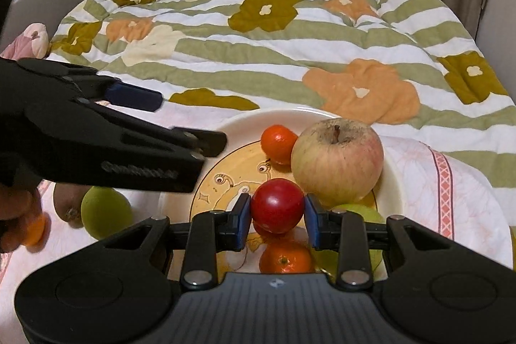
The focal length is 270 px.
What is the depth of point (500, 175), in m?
0.371
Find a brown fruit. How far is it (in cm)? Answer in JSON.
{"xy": [67, 206], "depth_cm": 20.4}
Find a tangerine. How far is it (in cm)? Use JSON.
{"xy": [277, 144], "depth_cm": 23.0}
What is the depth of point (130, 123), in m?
0.116
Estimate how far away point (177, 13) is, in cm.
94.2
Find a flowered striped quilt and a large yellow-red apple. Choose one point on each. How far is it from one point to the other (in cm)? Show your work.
Flowered striped quilt: pixel (307, 42), depth: about 69.7 cm
Large yellow-red apple: pixel (338, 160), depth: about 17.9 cm
Offset across the image: about 28.2 cm
Depth offset = 69.7 - 17.9 = 51.8 cm
Straight-line distance = sqrt(offset across the image^2 + depth offset^2) = sqrt(28.2^2 + 51.8^2) = 59.0 cm
